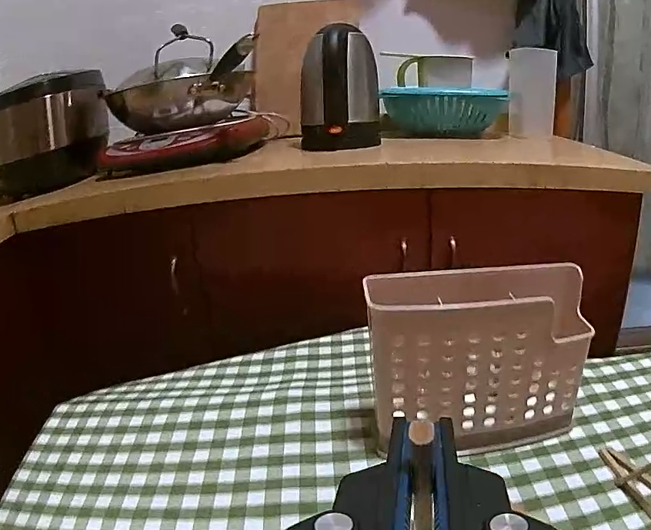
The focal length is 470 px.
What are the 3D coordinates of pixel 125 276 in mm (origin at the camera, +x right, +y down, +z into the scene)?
(-341, 12, 752)

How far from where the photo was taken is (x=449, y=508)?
0.253 feet

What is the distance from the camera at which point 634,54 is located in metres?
1.29

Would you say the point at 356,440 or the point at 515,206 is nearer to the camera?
the point at 356,440

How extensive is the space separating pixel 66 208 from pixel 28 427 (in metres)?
0.39

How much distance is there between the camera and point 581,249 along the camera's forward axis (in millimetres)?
699

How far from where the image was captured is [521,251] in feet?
2.32

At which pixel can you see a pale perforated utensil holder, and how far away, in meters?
[473,359], 0.337 meters

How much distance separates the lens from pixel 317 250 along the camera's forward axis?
721 millimetres

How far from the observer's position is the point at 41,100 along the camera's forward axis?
778mm

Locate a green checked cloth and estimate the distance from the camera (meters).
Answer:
(177, 450), 0.414 meters

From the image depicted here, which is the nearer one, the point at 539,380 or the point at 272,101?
the point at 539,380

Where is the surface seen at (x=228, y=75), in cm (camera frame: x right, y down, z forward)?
(-19.2, -35.4, 83.1)

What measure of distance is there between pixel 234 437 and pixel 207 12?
1.10m

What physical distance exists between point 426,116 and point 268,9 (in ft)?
1.73

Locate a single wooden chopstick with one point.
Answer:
(420, 432)

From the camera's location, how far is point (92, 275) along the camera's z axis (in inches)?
29.69

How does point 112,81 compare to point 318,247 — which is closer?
point 318,247

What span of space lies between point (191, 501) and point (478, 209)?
555mm

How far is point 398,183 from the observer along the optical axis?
26.17 inches
